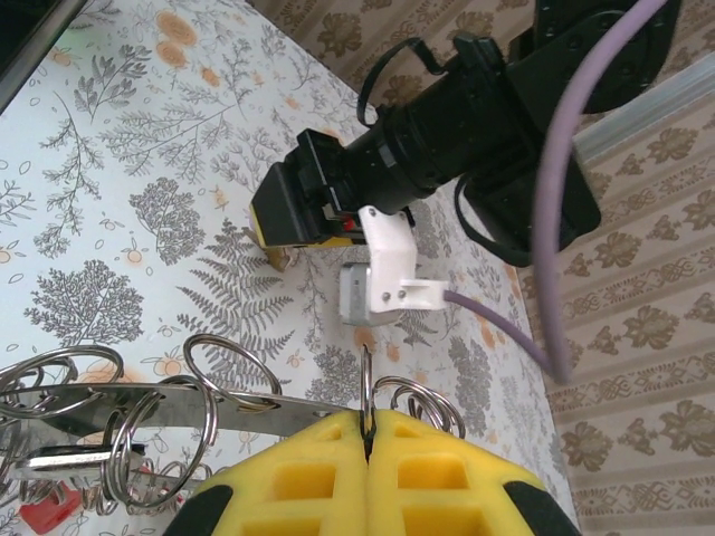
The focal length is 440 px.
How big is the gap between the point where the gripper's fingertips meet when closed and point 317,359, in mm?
286

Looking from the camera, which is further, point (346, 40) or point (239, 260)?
point (346, 40)

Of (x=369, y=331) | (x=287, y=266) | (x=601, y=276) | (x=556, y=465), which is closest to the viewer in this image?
(x=287, y=266)

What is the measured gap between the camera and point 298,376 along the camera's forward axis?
1.153ft

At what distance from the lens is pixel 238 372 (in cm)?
31.5

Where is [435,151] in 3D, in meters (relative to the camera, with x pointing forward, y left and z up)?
(0.255, -0.044, 0.068)

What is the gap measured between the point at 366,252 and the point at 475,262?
0.834 feet

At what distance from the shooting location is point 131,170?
1.063ft

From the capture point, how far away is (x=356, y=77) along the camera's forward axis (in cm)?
71.1

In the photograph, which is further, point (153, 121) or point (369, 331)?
point (369, 331)

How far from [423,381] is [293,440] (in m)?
0.40

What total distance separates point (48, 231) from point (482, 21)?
629 mm

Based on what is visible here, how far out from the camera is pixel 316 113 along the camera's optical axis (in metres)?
0.54

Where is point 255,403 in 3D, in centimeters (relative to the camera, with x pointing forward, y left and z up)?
(12.4, 3.0, -3.9)

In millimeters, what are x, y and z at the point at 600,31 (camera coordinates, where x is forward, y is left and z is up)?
(188, -104, 103)

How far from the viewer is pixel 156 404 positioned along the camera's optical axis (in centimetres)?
12.7

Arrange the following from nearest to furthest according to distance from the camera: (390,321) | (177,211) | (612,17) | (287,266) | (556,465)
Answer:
(612,17) < (390,321) < (177,211) < (287,266) < (556,465)

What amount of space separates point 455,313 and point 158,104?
410mm

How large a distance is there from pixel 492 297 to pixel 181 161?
0.49 m

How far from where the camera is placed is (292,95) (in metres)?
0.52

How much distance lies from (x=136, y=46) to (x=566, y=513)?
2.344ft

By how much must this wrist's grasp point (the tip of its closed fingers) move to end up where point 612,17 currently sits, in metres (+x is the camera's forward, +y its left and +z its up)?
(0.092, -0.107, 0.143)

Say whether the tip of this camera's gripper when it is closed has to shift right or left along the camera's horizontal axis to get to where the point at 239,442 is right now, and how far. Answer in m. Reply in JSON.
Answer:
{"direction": "left", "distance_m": 0.083}

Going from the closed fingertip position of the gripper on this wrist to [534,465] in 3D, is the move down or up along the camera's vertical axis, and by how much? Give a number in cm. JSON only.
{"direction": "down", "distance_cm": 21.5}

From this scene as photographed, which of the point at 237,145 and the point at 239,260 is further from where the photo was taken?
the point at 237,145

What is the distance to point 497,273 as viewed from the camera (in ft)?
2.38

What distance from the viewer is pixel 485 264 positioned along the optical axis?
704 millimetres
